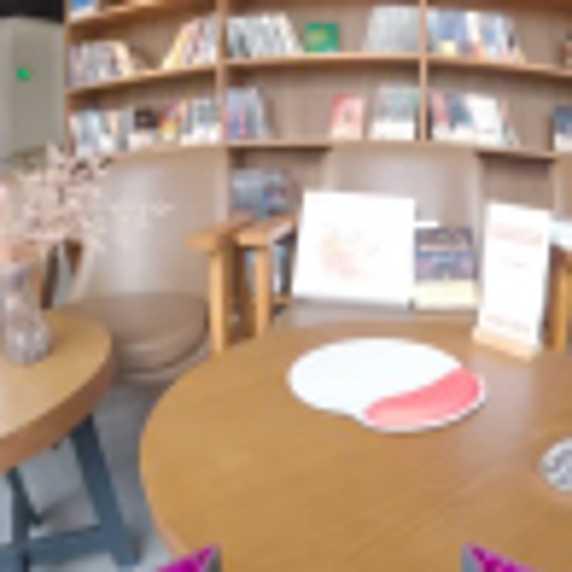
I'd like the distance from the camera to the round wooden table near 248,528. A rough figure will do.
The distance from the camera to the round wooden table near 248,528 is 0.4m.
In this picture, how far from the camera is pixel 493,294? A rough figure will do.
In camera coordinates, pixel 493,294 has a depth of 0.7m.
